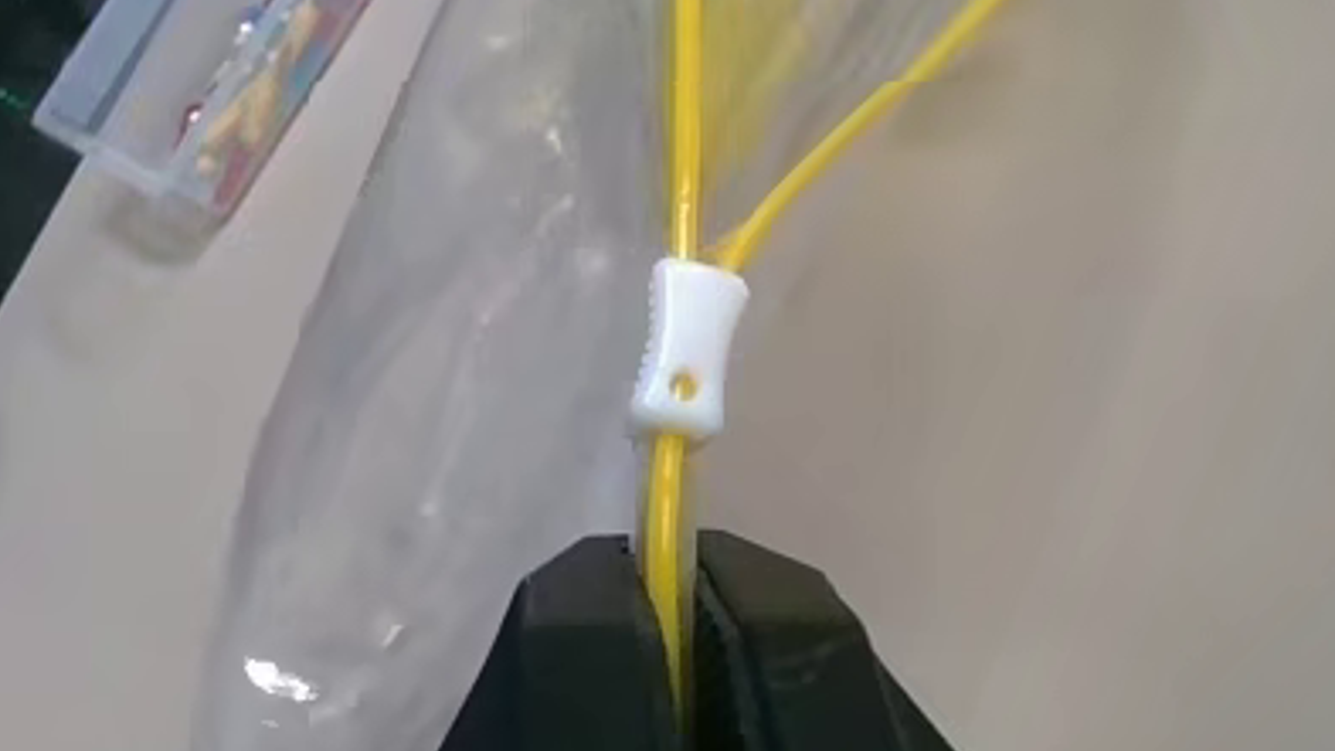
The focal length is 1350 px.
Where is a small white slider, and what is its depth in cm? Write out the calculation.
Pixel: (698, 300)
Opposite edges: (676, 434), (705, 263)
Span in the image = √((705 - 676)² + (434 - 263)²) = 173 px
Actual span ≈ 1.3 cm
Distance from the camera = focal length · actual span / span in the image = 1350 · 1.3 / 173 = 10.1 cm
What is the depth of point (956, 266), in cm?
17.5
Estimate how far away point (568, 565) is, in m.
0.090
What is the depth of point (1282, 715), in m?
0.120
